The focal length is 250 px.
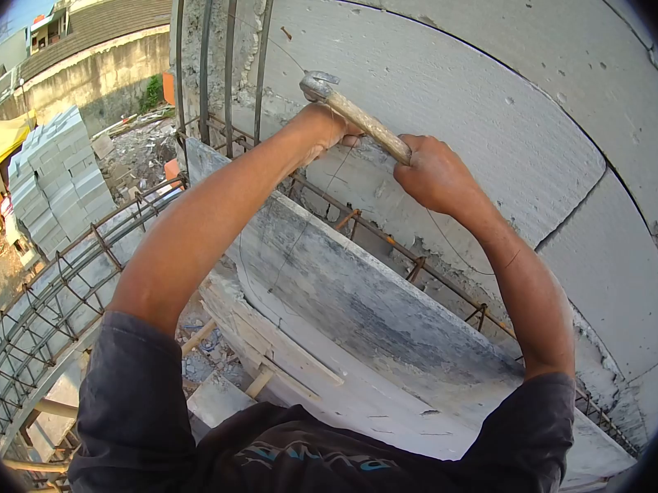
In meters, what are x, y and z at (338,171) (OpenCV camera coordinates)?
(0.017, -0.127, 0.416)

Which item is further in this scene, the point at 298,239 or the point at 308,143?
the point at 298,239

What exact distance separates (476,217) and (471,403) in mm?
337

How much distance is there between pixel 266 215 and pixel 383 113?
0.727ft

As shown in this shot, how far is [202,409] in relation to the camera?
1.000 metres

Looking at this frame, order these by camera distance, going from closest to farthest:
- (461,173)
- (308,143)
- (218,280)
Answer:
(461,173)
(308,143)
(218,280)

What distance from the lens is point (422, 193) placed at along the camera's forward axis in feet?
0.839

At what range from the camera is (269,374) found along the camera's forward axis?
1.255 meters

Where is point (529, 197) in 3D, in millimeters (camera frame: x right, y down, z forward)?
(272, -63, 257)

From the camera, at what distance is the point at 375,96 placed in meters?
0.305

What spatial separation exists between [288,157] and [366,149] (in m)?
0.161

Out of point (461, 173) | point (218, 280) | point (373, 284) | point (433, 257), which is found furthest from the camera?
point (218, 280)

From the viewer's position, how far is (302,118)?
0.269 meters

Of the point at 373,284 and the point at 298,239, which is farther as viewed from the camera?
the point at 298,239

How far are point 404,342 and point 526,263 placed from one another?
20.3cm

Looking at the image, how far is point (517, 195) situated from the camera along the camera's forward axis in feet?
0.879

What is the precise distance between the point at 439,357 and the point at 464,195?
22.5cm

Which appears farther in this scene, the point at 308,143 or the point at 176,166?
the point at 176,166

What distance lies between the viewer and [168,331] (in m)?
0.182

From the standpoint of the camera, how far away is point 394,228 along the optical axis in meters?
0.430

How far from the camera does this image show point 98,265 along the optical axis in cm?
46.2

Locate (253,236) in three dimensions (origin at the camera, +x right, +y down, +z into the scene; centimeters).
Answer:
(-12.5, -1.6, 40.6)

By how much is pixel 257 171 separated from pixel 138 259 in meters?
0.139
